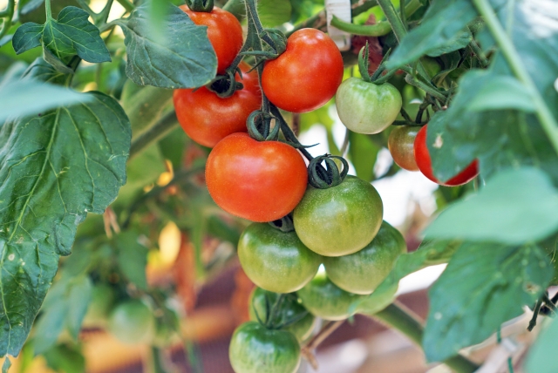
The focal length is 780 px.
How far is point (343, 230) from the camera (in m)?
0.52
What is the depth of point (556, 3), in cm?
41.5
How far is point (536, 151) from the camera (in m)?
0.39
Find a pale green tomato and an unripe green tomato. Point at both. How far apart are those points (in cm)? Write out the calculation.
Pale green tomato: at (367, 105), depth ≈ 49.4 cm
Unripe green tomato: at (338, 217), depth ≈ 51.6 cm
Offset across the image ≈ 7.4 cm
Depth offset = 51.6 - 49.4 = 2.2 cm
Distance = sqrt(offset across the image^2 + depth offset^2) = sqrt(7.4^2 + 2.2^2) = 7.7 cm
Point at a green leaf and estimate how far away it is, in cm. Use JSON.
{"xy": [481, 295], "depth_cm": 39.5}
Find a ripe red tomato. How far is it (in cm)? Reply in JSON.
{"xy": [255, 177], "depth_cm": 49.9}
